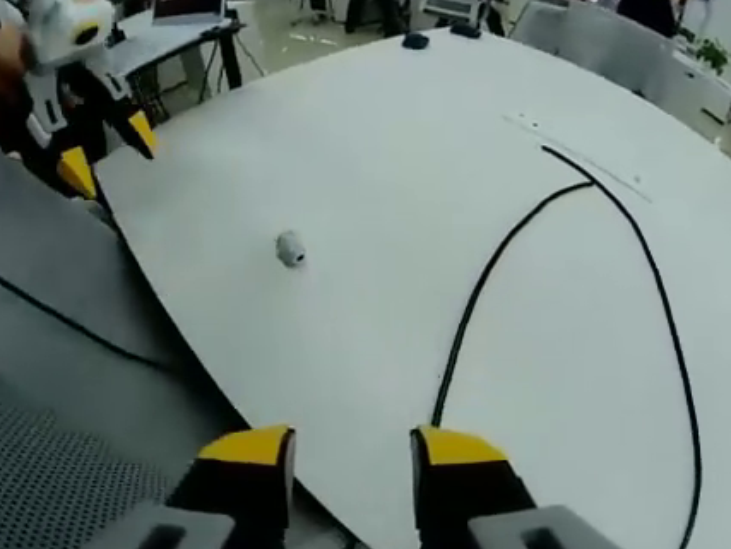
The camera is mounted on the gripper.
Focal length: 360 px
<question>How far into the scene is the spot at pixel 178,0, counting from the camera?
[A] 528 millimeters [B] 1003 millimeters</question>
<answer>A</answer>
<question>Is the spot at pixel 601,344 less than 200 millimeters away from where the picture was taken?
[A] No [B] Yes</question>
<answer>A</answer>
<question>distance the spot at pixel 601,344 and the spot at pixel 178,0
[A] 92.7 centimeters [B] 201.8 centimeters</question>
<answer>A</answer>
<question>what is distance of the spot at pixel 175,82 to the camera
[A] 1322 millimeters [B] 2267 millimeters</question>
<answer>B</answer>
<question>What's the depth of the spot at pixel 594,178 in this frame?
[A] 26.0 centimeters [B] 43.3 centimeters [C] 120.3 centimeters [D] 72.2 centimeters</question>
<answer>B</answer>
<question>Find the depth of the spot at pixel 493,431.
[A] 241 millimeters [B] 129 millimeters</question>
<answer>A</answer>
